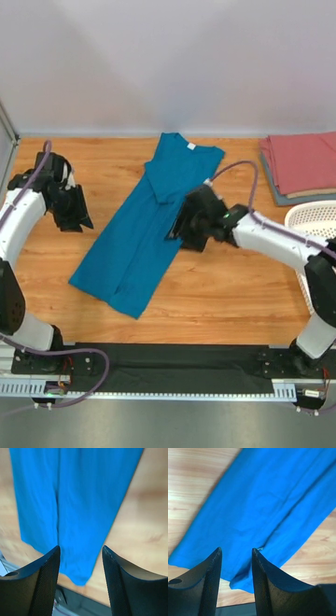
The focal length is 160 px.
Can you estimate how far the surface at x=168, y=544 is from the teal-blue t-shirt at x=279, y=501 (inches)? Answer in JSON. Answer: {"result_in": 7.9}
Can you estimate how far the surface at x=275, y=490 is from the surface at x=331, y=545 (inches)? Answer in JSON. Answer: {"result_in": 9.5}
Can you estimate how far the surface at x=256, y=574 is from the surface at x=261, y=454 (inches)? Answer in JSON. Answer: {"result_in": 7.0}
